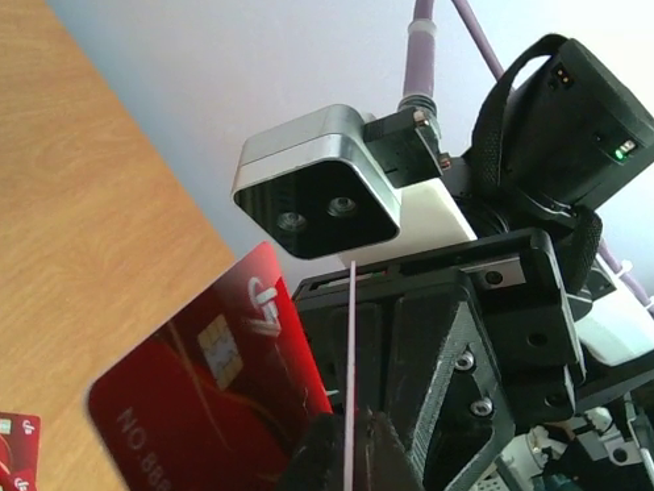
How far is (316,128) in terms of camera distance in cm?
14.9

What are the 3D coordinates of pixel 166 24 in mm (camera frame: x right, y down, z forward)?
(-220, -303, 717)

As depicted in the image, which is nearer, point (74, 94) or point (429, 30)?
point (429, 30)

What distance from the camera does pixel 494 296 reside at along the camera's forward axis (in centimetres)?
17.8

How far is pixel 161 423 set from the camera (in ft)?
0.283

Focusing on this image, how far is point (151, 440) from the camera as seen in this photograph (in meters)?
0.086

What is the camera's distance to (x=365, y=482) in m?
0.068

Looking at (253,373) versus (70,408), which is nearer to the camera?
(253,373)

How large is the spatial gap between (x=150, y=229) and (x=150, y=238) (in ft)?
0.048

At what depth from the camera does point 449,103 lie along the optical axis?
2.242ft

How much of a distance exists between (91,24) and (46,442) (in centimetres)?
57.7

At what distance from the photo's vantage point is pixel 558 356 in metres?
0.176

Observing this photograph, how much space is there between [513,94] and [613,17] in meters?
0.510

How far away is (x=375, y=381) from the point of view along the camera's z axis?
15.5cm

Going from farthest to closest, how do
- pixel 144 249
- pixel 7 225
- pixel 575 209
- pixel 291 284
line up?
pixel 291 284 > pixel 144 249 > pixel 7 225 > pixel 575 209

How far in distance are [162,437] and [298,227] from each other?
0.289ft

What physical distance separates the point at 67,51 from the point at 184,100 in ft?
0.511

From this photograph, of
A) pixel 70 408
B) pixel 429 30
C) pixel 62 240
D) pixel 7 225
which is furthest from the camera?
pixel 62 240

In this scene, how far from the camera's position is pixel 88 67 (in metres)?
0.706

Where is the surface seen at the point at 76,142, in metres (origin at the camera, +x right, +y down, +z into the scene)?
(-0.293, -0.120, 0.615)

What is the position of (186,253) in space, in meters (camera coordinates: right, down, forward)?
(-0.186, 0.011, 0.690)

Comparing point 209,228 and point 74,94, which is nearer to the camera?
point 74,94

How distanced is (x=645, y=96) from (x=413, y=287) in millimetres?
633
